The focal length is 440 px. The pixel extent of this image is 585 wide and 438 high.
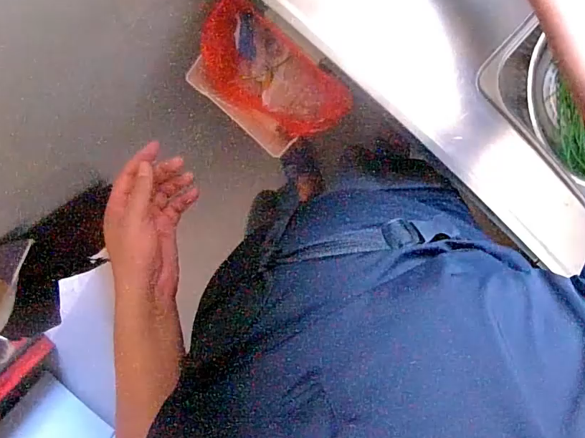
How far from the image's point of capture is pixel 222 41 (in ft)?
2.196

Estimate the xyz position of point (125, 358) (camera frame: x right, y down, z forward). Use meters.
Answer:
(-0.166, 0.136, 0.393)

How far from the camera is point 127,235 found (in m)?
0.398

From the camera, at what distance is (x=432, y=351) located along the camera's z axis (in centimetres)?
22.5

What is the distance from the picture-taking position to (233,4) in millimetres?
626

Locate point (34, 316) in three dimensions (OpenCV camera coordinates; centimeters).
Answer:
(-49.7, 19.1, 72.3)

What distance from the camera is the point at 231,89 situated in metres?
0.714

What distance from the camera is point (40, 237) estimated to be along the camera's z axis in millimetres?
681

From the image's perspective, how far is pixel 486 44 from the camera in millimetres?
528

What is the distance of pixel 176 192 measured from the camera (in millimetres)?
459

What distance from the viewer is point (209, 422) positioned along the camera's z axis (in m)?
0.248
